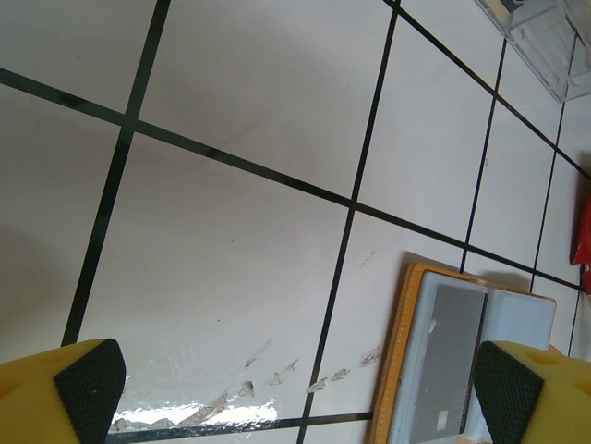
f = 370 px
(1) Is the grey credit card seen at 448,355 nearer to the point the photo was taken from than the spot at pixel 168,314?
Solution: No
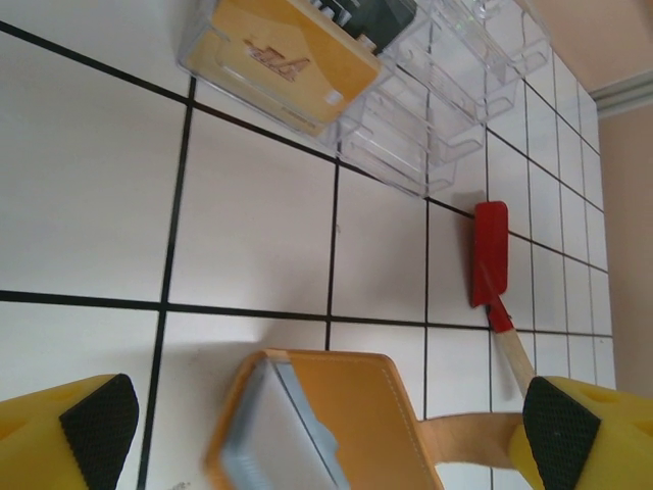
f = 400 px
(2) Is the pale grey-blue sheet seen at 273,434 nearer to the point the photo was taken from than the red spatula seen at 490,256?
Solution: Yes
